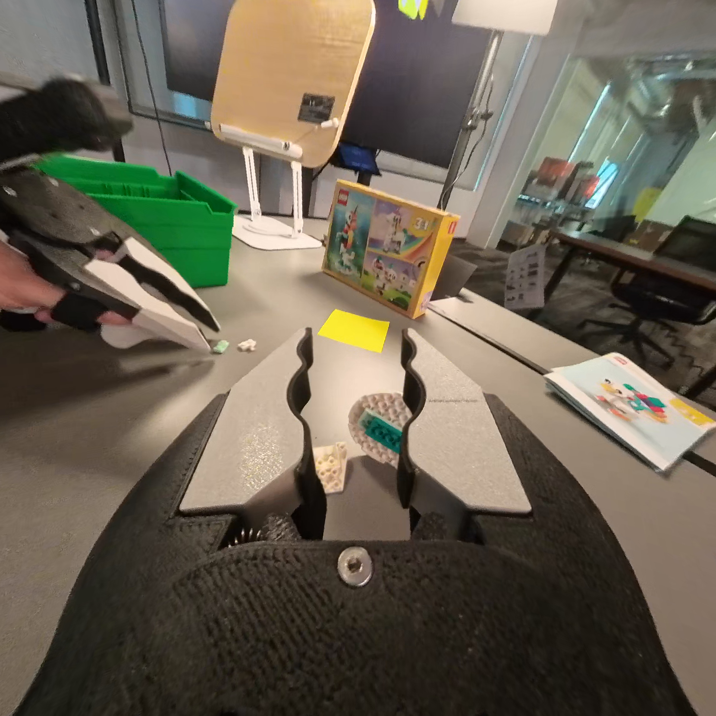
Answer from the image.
**Estimate depth: the green plate seen at column 221, row 346. In cm, please. Number only.**
29.3

**I'm checking: the green bin seen at column 162, row 217 further than 70 centimeters from the camera? Return a boolean.**
False

**Okay, how far behind the yellow sticky note seen at column 354, row 330 does the wooden stand seen at column 290, row 81 sit? In cm, please. Number only.**
13.2

**How far does the toy set box seen at column 389, row 248 lie from the point of view of this shot? In cm, please. Number only.**
42.5

**From where this photo was taken, how far away is the spot at column 591, row 288? In cm, please. Number only.**
418.3

